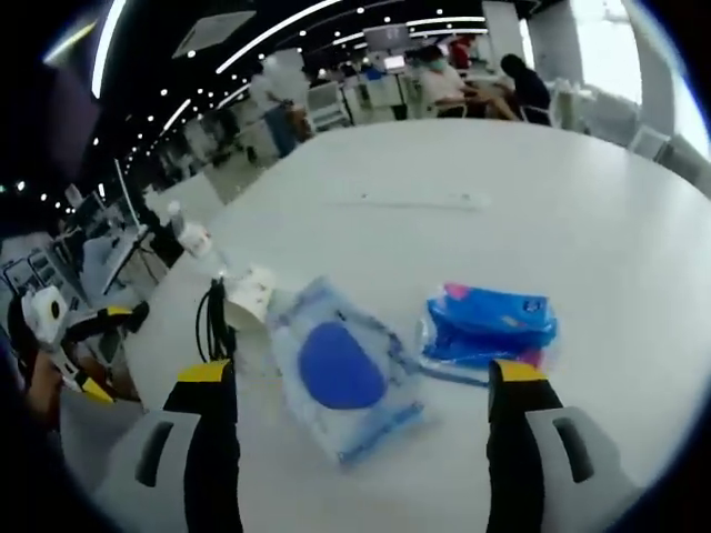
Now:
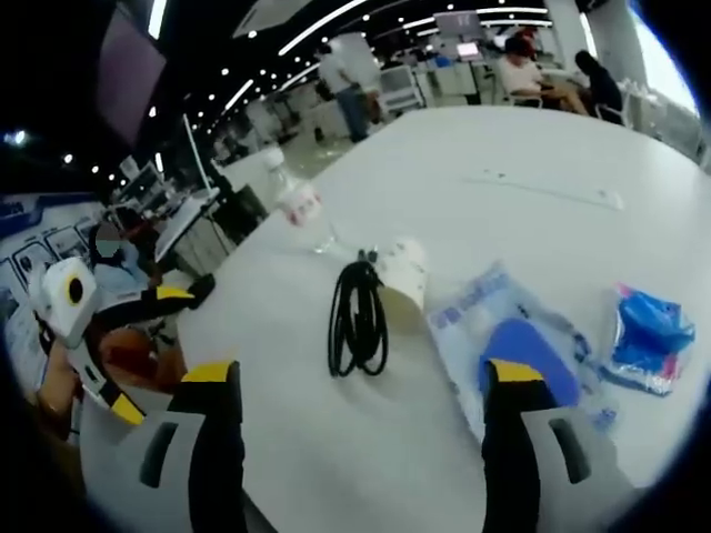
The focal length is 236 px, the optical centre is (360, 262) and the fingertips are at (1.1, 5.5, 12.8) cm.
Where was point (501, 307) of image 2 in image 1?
[321, 312]
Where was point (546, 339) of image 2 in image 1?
[356, 338]
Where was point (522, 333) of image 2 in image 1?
[335, 334]
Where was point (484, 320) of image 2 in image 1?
[306, 324]
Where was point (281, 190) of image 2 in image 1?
[183, 230]
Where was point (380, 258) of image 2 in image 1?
[231, 282]
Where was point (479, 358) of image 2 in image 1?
[298, 354]
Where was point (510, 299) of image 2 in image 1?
[330, 306]
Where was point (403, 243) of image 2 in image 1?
[252, 269]
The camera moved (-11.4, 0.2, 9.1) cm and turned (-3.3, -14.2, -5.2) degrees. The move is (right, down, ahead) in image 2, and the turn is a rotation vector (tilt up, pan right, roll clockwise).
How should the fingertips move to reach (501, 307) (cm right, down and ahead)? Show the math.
In image 1: (321, 312)
Lens distortion: too large to triangulate
Depth by eye ≈ 19.1 cm
Right of the camera ≈ 13.3 cm
Down from the camera ≈ 4.2 cm
Offset = (right, down, depth) − fingertips = (13.3, 4.2, 19.1) − (1.1, 5.5, 12.8) = (12.2, -1.3, 6.3) cm
Between the fingers? no
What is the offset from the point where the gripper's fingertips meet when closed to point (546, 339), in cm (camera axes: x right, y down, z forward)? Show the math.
In image 1: (356, 338)
Lens distortion: too large to triangulate
Depth by eye ≈ 15.0 cm
Right of the camera ≈ 16.2 cm
Down from the camera ≈ 6.7 cm
Offset = (right, down, depth) − fingertips = (16.2, 6.7, 15.0) − (1.1, 5.5, 12.8) = (15.1, 1.2, 2.2) cm
Between the fingers? no
